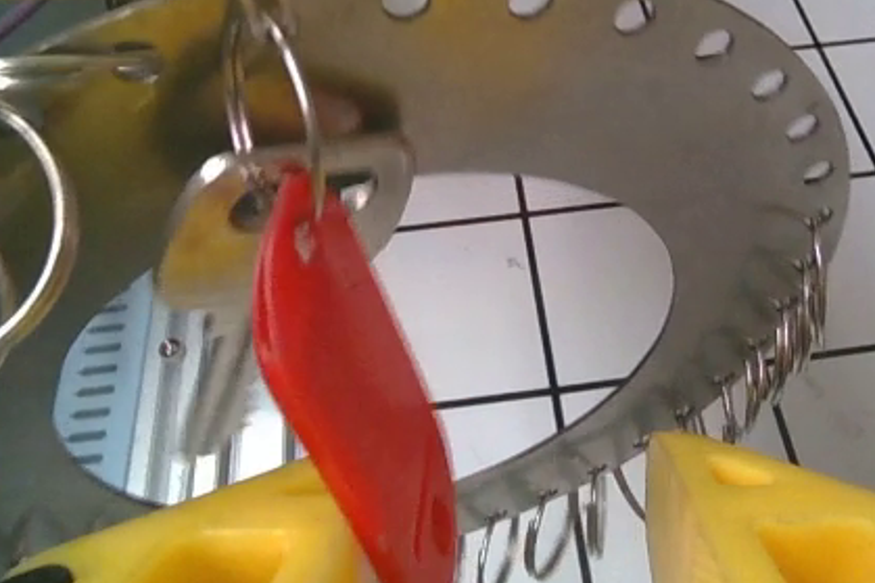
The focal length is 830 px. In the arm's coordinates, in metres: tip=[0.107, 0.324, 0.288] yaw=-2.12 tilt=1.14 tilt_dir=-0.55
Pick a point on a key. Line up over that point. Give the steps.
Key: at (347, 395)
Where the gripper would land: below the picture
Gap right in the picture ≈ -0.015 m
Gap up in the picture ≈ -0.003 m
Picture right, in the arm's axes = (cos(yaw), sin(yaw)) = (cos(-2.12), sin(-2.12)) = (-0.522, -0.853)
Picture up, in the arm's axes = (-sin(yaw), cos(yaw)) = (0.853, -0.522)
Move = gap right · picture right + gap up · picture up = -0.015 · (-0.522, -0.853) + (-0.003) · (0.853, -0.522) = (0.005, 0.014) m
Target = tip + move = (0.107, 0.324) + (0.005, 0.014) = (0.112, 0.338) m
Distance to move = √(0.005² + 0.014²) = 0.015 m
Already lined up (within 0.02 m)? 0.015 < 0.02, so yes
